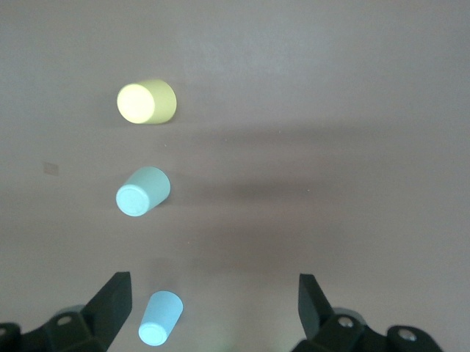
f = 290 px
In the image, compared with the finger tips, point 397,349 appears lower.
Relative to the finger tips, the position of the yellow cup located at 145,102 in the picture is higher.
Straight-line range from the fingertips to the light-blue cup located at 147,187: 336 mm.
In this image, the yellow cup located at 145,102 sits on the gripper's left.
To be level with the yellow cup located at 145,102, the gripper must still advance 268 mm.
